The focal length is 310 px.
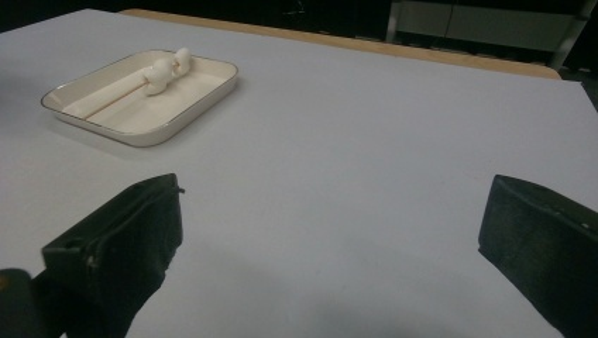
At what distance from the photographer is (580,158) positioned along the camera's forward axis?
242 mm

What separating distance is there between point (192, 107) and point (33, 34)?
1.410 ft

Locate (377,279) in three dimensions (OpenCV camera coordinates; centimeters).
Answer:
(4.3, 6.1, 16.9)

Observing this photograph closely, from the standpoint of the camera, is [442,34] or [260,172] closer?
[260,172]

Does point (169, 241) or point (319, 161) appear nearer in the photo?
point (169, 241)

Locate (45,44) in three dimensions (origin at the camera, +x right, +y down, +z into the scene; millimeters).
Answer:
(-375, -185, 452)

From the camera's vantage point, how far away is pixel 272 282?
0.551 feet

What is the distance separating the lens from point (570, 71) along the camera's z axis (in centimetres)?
149.9

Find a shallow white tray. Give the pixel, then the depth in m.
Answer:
(141, 117), 0.291 m

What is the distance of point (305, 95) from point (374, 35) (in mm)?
1637

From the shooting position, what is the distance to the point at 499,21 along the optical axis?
4.621ft

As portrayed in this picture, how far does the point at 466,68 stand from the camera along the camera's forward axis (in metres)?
0.368

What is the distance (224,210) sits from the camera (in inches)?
8.10

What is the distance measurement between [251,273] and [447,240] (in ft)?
0.393

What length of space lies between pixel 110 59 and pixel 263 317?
40.6 centimetres

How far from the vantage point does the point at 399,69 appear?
36.6 centimetres

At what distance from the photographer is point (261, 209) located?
8.14 inches

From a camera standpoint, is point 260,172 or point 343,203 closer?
point 343,203
